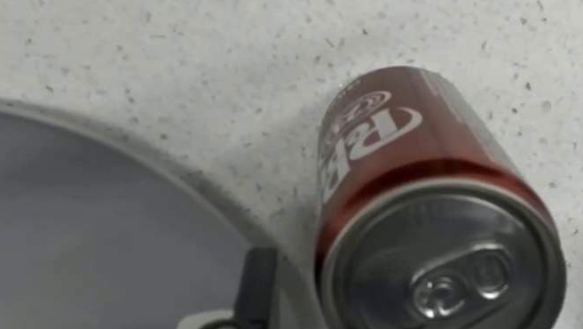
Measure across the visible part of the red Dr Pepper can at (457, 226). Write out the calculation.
Physical span ~ 5.0 cm
Edges: (319, 226), (554, 226)
Span in pixels = 554 - 319 = 235 px
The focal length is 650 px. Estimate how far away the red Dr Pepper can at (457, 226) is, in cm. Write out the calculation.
Distance from the camera = focal length * physical span / span in pixels = 650 * 5.0 / 235 = 13.8 cm
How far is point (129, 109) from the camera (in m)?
0.23
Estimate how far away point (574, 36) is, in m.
0.22
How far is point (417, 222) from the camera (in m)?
0.14
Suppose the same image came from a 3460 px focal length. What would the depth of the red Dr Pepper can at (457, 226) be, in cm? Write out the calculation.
Distance from the camera = focal length * physical span / span in pixels = 3460 * 5.0 / 235 = 73.6 cm
